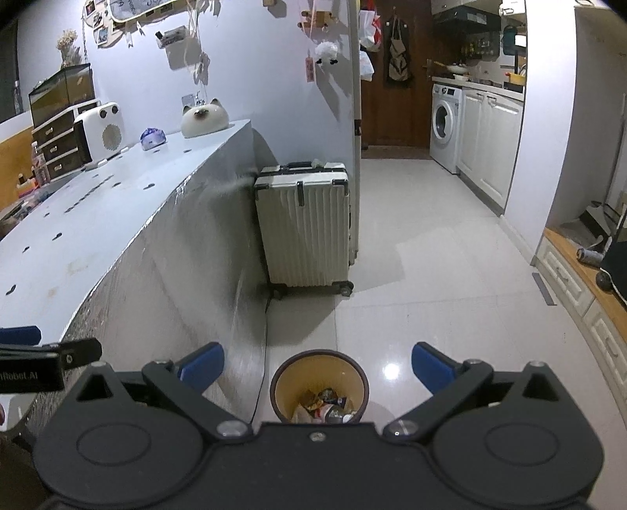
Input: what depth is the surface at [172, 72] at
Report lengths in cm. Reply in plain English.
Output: Roughly 86 cm from the viewpoint.
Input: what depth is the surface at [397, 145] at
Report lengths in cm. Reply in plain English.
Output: Roughly 300 cm from the viewpoint.
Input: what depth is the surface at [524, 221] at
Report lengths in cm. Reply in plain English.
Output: Roughly 141 cm from the viewpoint.
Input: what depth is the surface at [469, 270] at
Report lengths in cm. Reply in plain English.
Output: Roughly 137 cm from the viewpoint.
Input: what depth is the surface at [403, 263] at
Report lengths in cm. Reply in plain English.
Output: Roughly 145 cm from the viewpoint.
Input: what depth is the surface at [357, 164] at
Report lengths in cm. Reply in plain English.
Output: Roughly 117 cm from the viewpoint.
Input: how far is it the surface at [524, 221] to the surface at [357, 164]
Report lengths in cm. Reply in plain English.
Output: I get 110 cm.
